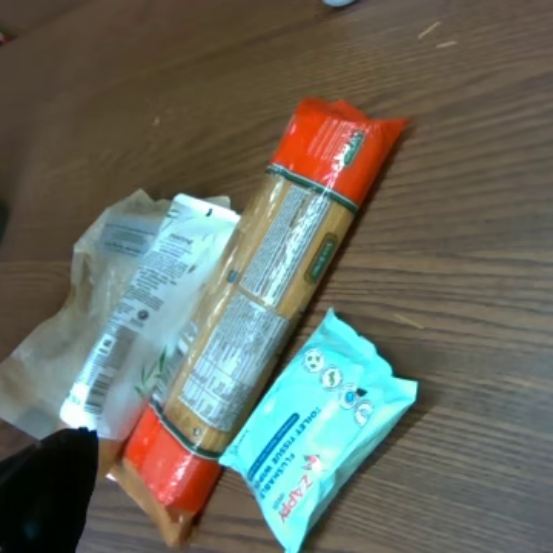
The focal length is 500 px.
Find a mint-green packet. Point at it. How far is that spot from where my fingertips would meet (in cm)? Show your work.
Where the fingertips would meet: at (332, 456), depth ~ 9.5 cm
Mint-green packet: at (335, 401), depth ~ 27.6 cm
Ahead = object depth - fingertip depth = 27.6 - 9.5 = 18.1 cm
Right of the fingertips ~ 0.1 cm
Down from the fingertips ~ 3.6 cm
Total distance = sqrt(ahead**2 + right**2 + down**2) = sqrt(18.1**2 + 0.1**2 + 3.6**2) = 18.5 cm
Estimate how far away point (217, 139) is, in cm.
44.2
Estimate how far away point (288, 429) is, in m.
0.280
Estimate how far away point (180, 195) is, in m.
0.409
